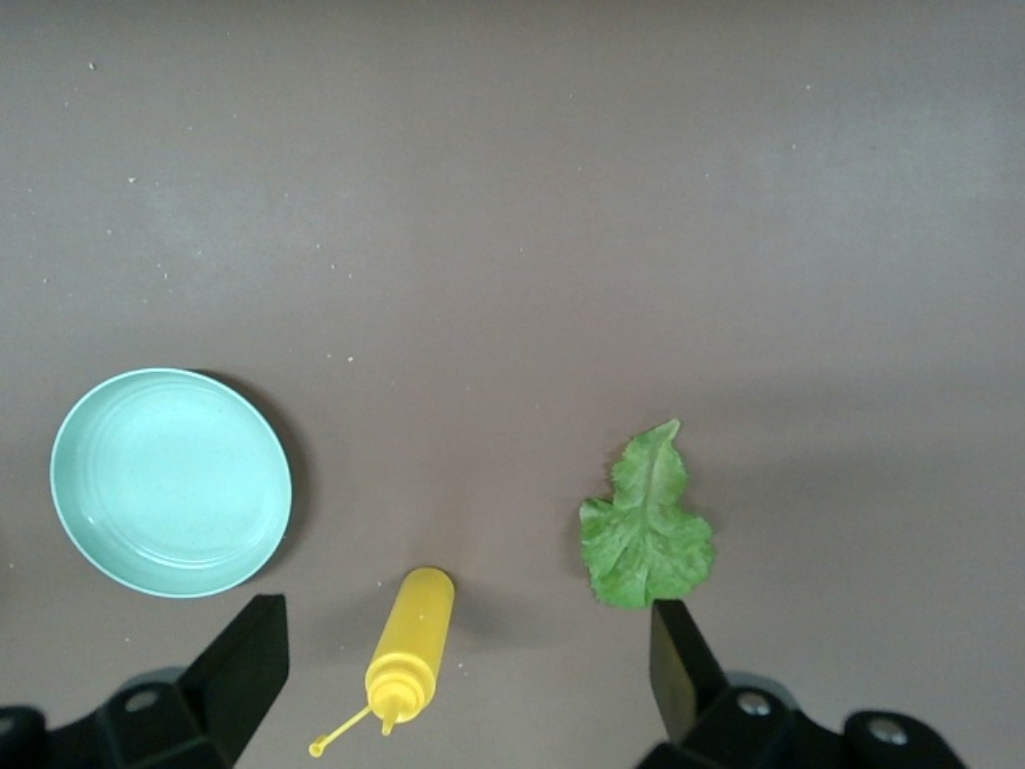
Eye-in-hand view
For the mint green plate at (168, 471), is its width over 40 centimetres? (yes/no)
No.
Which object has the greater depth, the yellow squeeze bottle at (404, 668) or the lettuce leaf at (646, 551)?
The lettuce leaf.
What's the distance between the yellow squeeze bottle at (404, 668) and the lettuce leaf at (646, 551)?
Approximately 23.0 centimetres.
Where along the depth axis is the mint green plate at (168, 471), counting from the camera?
Approximately 52.8 centimetres.
